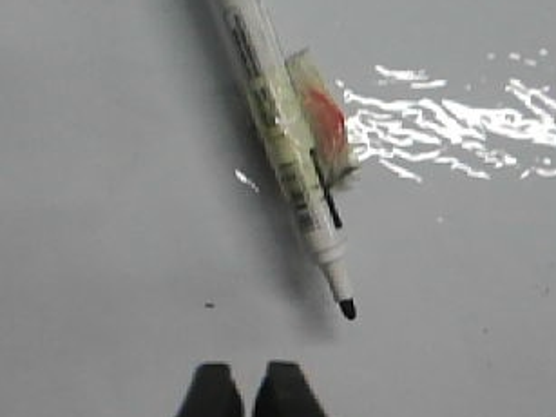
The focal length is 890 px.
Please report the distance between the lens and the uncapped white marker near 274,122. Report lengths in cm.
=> Roughly 27.4 cm.
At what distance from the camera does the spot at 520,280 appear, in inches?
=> It's 12.3 in away.
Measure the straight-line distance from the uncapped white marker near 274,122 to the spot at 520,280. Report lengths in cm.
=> They're about 10.6 cm apart.
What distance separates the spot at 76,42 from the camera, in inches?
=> Close to 11.4 in.
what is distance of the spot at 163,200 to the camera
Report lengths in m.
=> It's 0.299 m away.
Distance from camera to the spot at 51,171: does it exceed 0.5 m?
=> No
